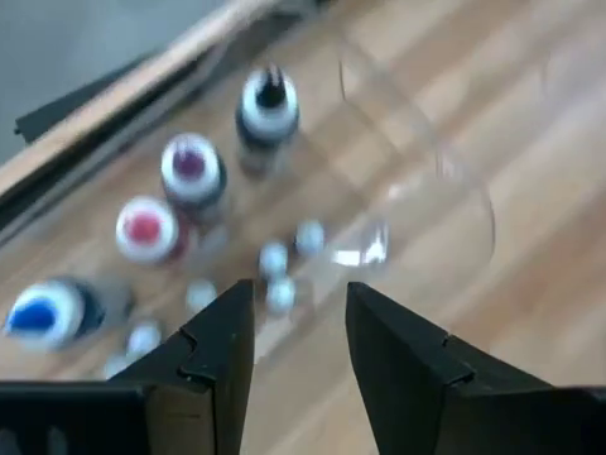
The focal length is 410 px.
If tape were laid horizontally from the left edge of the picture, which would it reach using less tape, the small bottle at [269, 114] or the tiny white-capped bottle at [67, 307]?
The tiny white-capped bottle.

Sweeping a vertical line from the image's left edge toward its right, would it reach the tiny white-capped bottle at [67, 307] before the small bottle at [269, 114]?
Yes.

